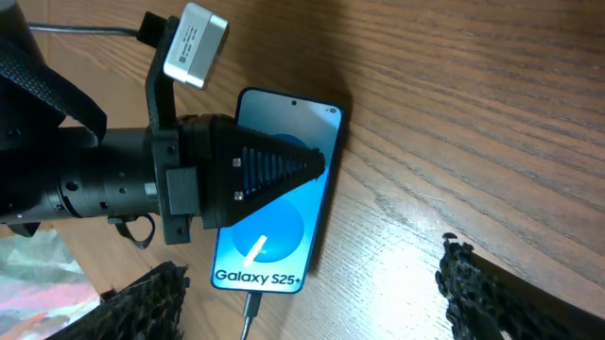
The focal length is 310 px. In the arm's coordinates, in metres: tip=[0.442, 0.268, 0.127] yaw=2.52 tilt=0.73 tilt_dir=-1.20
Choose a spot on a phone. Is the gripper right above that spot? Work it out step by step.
Phone: pixel (263, 250)
Going straight down, the gripper lands at: (423, 213)
Offset right in the image ≈ -0.105 m
Offset up in the image ≈ -0.034 m
Image right, in the arm's axes = (cos(yaw), sin(yaw)) = (cos(2.52), sin(2.52)) = (-0.813, 0.582)
Image up, in the arm's axes = (-sin(yaw), cos(yaw)) = (-0.582, -0.813)
Move = offset right * image right + offset up * image up = -0.105 * (-0.813, 0.582) + (-0.034) * (-0.582, -0.813) = (0.105, -0.033) m
Target = tip + move = (0.442, 0.268) + (0.105, -0.033) = (0.547, 0.235) m
Distance to move = sqrt(0.105^2 + (-0.033)^2) = 0.110 m
Lined up (within 0.02 m)? 0.110 >= 0.02, so no
